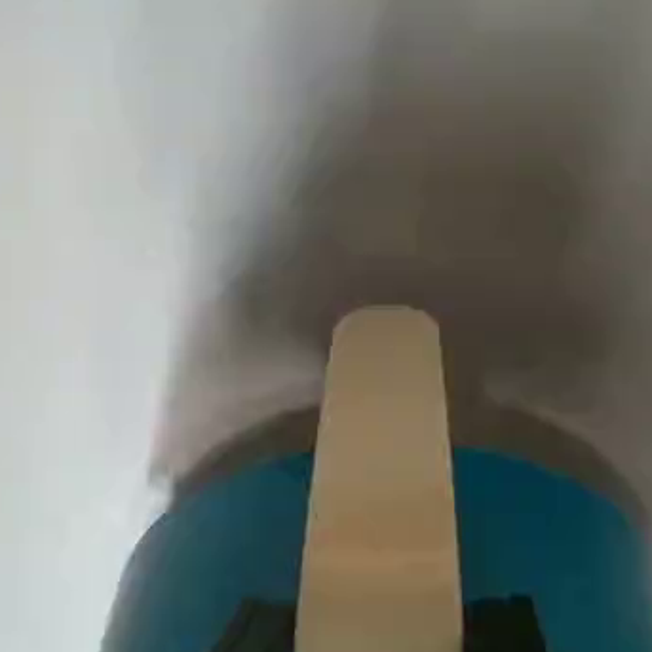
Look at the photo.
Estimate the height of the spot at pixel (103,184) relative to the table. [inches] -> It's 0.0 in up.
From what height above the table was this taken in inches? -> It's 7.9 in up.
